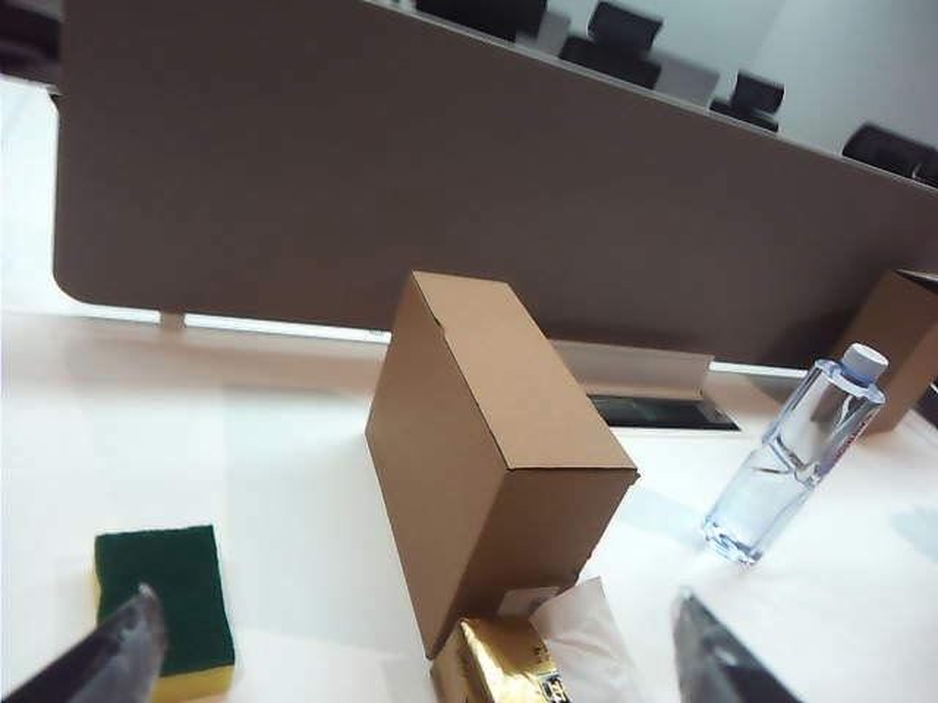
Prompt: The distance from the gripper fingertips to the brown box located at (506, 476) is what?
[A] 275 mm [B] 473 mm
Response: [A]

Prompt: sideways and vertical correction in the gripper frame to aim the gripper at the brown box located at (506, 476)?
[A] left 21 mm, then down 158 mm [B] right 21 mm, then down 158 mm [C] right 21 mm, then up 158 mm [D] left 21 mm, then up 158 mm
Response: [B]

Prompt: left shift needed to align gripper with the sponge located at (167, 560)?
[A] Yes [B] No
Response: [A]

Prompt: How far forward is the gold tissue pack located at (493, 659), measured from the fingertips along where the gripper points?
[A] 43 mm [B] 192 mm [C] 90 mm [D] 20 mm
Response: [B]

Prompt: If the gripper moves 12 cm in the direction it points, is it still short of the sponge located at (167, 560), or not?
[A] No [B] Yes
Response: [B]

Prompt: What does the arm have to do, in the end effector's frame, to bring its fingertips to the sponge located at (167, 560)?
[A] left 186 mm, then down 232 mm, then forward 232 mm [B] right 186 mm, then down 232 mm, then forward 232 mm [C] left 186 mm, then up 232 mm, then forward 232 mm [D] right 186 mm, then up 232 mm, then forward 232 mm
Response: [A]

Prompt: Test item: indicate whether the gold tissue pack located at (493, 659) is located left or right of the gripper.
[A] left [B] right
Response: [B]

